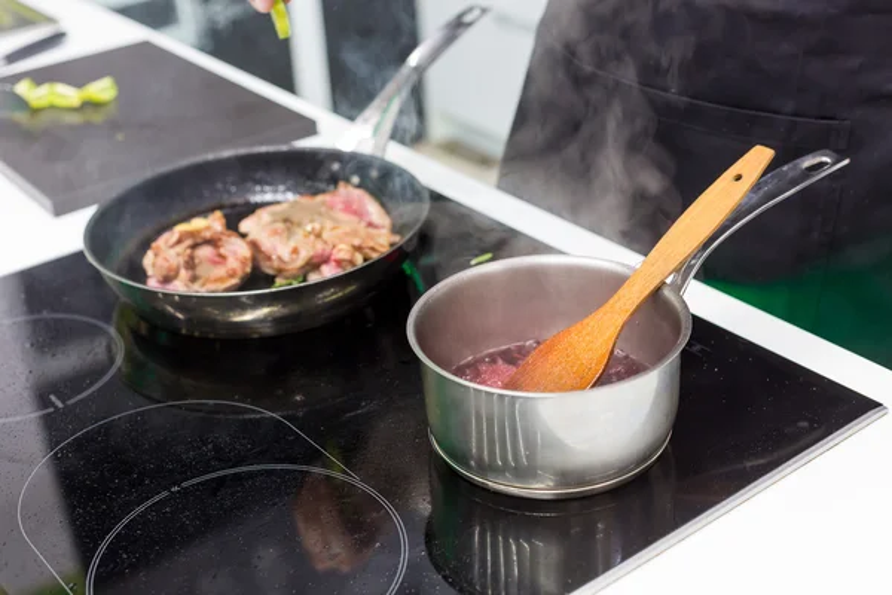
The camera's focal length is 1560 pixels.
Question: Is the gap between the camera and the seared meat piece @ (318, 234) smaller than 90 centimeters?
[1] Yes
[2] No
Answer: [2] No

